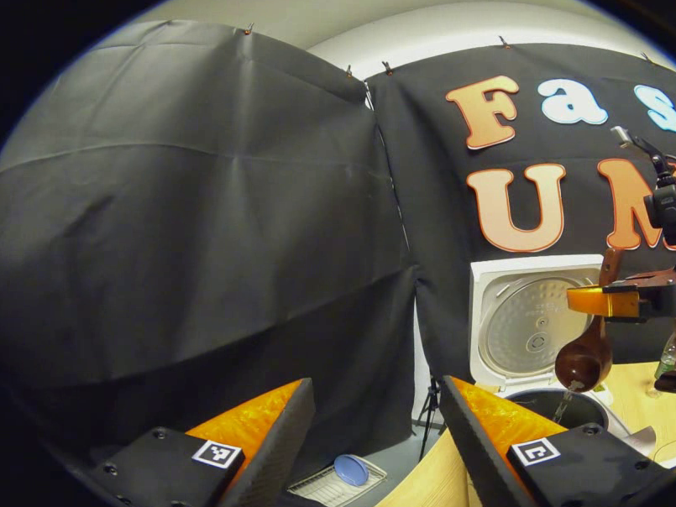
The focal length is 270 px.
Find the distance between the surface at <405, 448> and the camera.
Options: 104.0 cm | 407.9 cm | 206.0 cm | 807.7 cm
104.0 cm
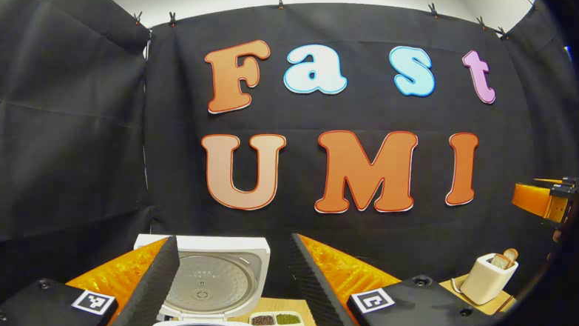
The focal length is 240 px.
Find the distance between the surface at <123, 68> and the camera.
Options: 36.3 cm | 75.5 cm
75.5 cm
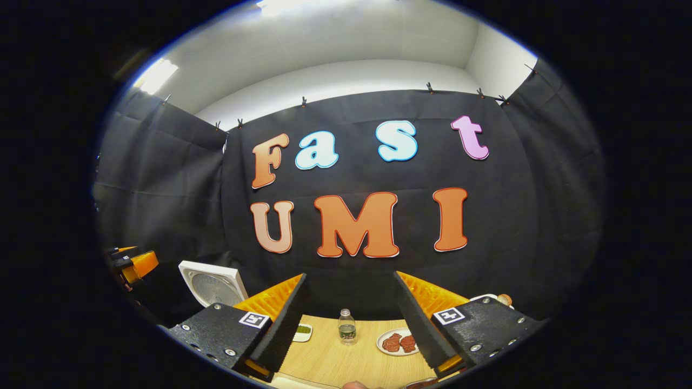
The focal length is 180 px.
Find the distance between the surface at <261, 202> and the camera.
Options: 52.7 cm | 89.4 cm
89.4 cm
